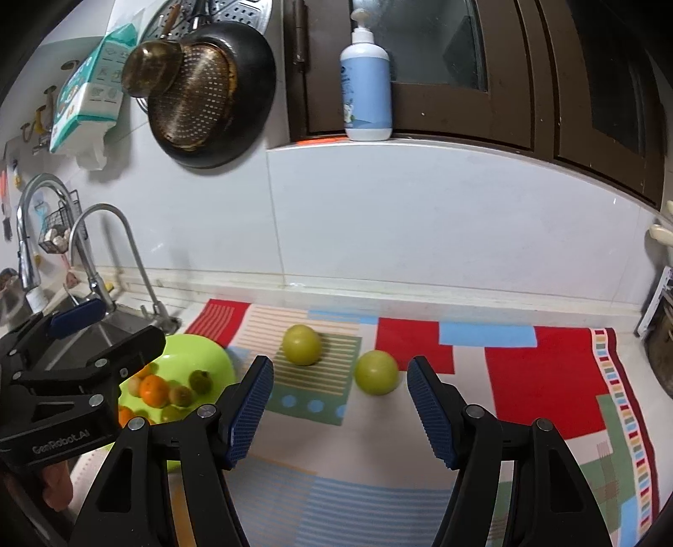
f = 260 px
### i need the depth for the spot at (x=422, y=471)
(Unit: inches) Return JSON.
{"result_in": 7.4}

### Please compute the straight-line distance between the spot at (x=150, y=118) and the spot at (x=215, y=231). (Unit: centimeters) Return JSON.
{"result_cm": 22.3}

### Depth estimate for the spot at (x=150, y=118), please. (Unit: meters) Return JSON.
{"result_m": 0.242}

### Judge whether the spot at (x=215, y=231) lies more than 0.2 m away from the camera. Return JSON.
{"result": true}

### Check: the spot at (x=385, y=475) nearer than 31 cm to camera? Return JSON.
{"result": true}

